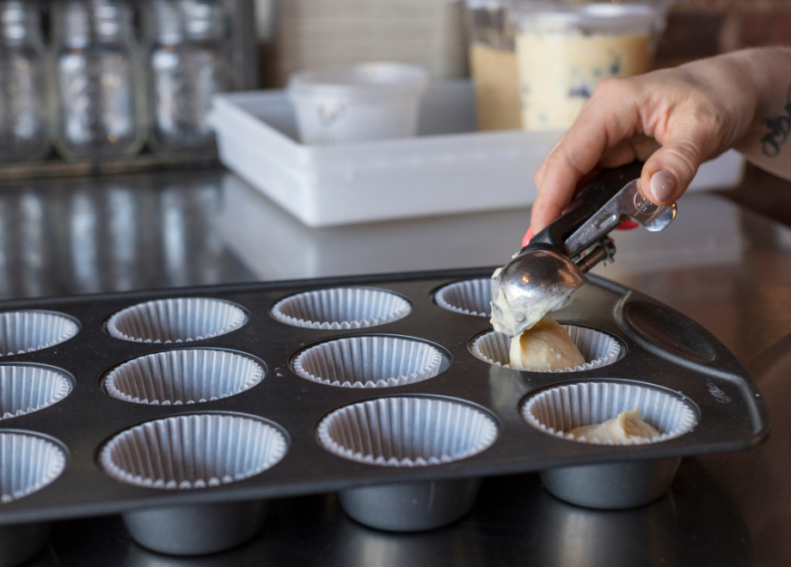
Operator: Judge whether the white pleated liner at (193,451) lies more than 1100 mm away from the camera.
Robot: no
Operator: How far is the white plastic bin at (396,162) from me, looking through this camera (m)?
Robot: 0.877 m
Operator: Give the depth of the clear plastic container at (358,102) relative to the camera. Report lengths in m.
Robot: 0.912 m
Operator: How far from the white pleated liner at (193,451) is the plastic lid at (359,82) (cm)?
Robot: 47.0 cm
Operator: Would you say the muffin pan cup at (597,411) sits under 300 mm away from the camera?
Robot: no
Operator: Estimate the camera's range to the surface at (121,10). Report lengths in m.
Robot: 1.014 m
